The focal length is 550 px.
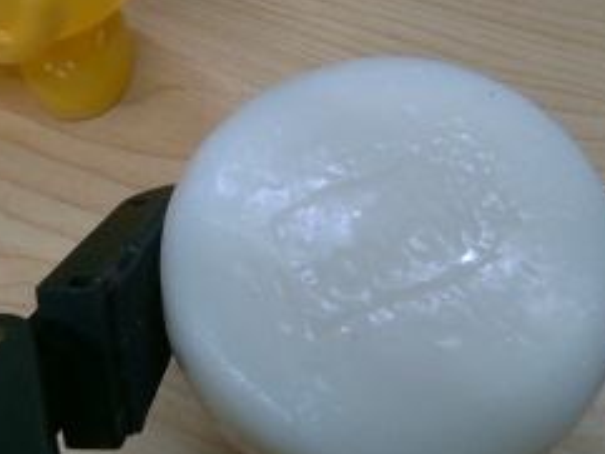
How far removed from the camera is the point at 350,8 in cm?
17.9

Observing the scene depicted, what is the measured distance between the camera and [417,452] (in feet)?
0.208

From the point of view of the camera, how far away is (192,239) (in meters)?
0.075

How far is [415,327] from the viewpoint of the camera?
0.066 meters

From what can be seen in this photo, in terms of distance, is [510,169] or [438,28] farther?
[438,28]

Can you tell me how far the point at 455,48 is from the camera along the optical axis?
16.9 centimetres

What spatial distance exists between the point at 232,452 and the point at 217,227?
0.069m

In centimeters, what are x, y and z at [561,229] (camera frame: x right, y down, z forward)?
(3.5, 0.0, 7.1)

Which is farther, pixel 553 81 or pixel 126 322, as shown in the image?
pixel 553 81

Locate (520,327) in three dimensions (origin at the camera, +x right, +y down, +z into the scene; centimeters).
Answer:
(2.7, 1.2, 6.6)

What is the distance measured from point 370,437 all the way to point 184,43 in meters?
0.147

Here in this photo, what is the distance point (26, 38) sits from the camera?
0.127 metres

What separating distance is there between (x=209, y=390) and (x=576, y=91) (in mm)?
145

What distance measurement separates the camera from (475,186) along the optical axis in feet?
0.238

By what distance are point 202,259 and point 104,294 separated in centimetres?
1.3

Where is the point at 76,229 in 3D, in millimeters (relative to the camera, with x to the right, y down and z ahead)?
(-59, 0, 147)

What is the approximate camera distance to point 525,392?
6.4 cm

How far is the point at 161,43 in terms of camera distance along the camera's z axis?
0.176 meters

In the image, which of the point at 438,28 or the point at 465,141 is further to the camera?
the point at 438,28

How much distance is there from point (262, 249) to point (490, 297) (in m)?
0.030

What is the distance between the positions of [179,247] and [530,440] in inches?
2.00
